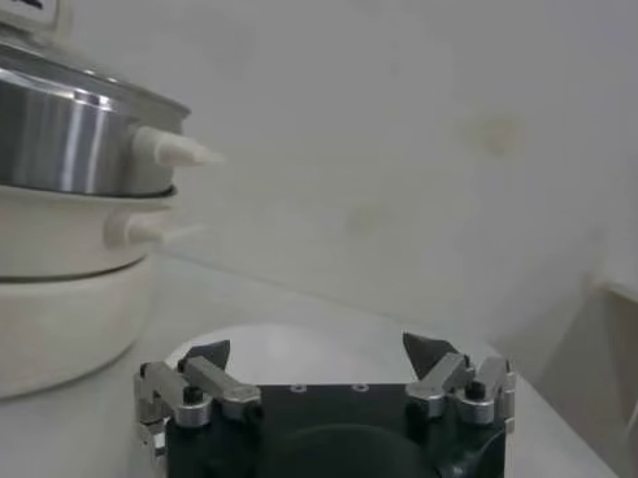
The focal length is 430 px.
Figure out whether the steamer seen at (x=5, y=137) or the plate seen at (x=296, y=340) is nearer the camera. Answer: the steamer
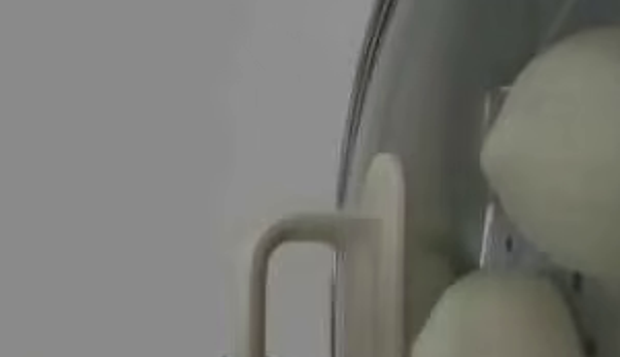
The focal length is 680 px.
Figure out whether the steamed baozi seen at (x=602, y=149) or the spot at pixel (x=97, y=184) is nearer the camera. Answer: the steamed baozi seen at (x=602, y=149)
